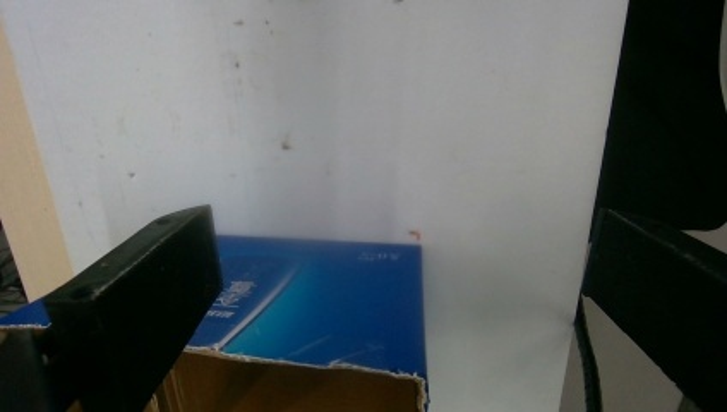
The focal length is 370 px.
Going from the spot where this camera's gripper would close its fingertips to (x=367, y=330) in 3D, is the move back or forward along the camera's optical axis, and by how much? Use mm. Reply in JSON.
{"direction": "forward", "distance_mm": 98}

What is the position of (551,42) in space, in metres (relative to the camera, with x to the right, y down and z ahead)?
(0.138, -0.121, 0.272)

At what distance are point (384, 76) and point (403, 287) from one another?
0.163 meters

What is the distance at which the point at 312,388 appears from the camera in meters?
0.293

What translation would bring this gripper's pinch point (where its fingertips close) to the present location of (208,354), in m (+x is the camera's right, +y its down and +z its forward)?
(-0.091, 0.070, 0.081)

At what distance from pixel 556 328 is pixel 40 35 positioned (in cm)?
52.5

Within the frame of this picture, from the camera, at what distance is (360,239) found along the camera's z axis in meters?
0.338

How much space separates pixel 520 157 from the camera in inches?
11.78

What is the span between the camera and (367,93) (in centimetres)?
29.9

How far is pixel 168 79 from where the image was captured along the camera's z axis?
316 millimetres

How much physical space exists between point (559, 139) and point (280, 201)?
239mm

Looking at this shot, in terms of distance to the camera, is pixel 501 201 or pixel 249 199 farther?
pixel 249 199

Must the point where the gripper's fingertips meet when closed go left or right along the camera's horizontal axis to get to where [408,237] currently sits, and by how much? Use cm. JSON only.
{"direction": "right", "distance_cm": 3.0}

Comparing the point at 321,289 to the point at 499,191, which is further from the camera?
the point at 499,191

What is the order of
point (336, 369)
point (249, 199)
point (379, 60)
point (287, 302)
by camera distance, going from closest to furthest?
point (336, 369), point (287, 302), point (379, 60), point (249, 199)

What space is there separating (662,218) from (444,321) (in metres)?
0.253

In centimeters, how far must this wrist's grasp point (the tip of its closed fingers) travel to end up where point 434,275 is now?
23.8

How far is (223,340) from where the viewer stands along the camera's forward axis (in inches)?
7.93

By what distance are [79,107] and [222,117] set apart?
0.136 m

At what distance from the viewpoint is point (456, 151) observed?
0.304 metres

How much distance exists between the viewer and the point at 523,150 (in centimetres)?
29.7

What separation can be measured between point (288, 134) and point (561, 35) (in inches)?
8.77

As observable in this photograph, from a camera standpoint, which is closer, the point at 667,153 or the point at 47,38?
the point at 47,38

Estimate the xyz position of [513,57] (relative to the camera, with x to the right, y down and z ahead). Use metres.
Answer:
(0.112, -0.112, 0.278)

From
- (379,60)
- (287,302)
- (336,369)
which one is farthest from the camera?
(379,60)

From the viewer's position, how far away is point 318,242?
33.7 cm

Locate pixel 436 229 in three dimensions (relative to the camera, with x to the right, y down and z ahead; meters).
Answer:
(0.063, 0.020, 0.326)
